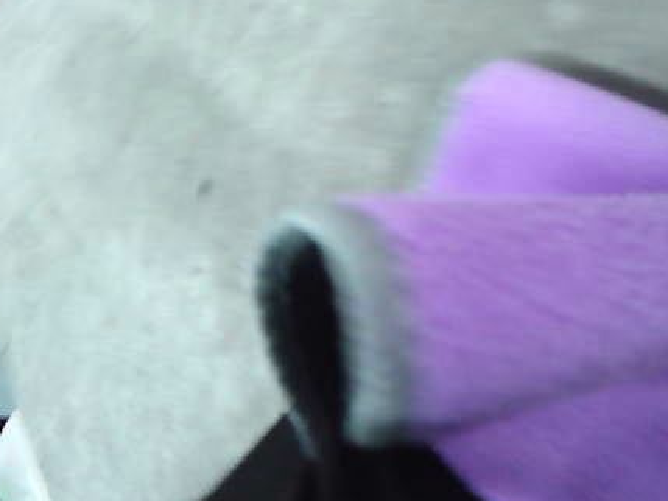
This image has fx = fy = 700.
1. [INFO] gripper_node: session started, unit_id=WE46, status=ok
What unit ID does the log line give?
The unit ID is WE46.
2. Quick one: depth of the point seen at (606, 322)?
The estimated depth of the point seen at (606, 322) from the camera is 10.0 cm.
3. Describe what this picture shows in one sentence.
A soft purple fabric item with a grey edge is seen close up above a pale grey surface, with something dark at the bottom of the view.
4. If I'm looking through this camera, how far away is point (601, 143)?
Point (601, 143) has a depth from the camera of 16.1 cm.
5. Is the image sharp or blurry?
The image is blurry.
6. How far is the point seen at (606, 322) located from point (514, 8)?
The distance of the point seen at (606, 322) from point (514, 8) is about 14.1 cm.
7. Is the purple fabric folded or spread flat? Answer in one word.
Folded
